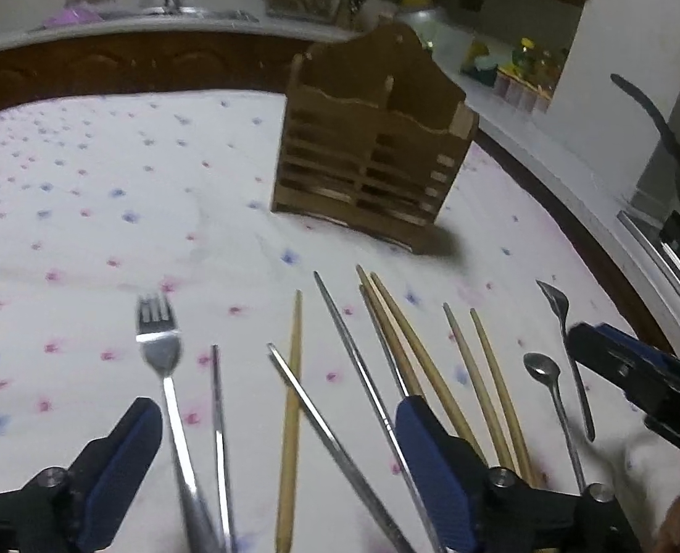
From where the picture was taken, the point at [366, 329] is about 25.9 centimetres away.
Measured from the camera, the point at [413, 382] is 23.5 centimetres away.
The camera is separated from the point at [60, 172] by 29.5 centimetres.
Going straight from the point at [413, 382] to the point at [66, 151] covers 41.4 centimetres.
